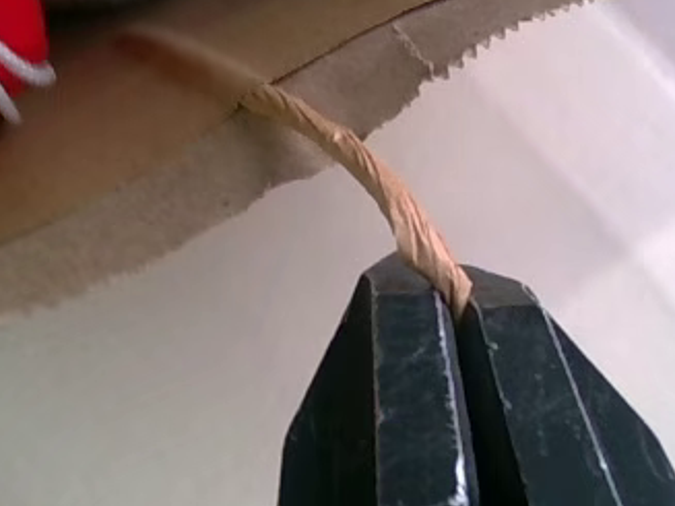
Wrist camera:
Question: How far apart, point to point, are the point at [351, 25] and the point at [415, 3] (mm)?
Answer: Roughly 10 mm.

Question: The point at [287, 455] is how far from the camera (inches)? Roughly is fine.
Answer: Roughly 3 in.

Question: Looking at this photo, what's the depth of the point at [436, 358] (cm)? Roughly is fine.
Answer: Roughly 7 cm.

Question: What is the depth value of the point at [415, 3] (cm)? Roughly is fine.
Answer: Roughly 12 cm.

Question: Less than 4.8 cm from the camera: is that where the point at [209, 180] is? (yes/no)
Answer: No.

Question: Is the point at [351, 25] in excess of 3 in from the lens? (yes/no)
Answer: Yes.

